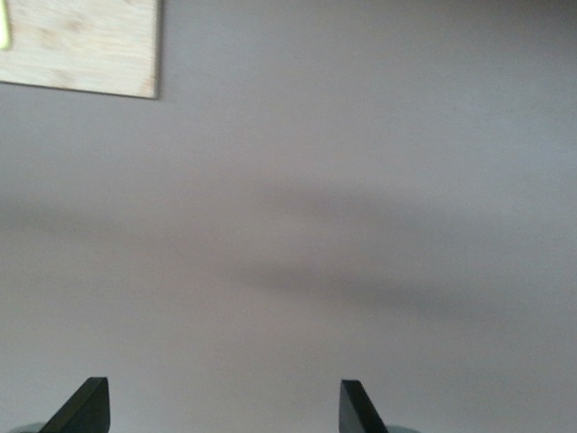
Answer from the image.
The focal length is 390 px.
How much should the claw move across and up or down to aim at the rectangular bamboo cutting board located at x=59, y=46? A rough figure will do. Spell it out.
left by nineteen centimetres and up by twenty-four centimetres
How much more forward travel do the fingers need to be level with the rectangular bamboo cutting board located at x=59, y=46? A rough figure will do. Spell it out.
twenty-eight centimetres
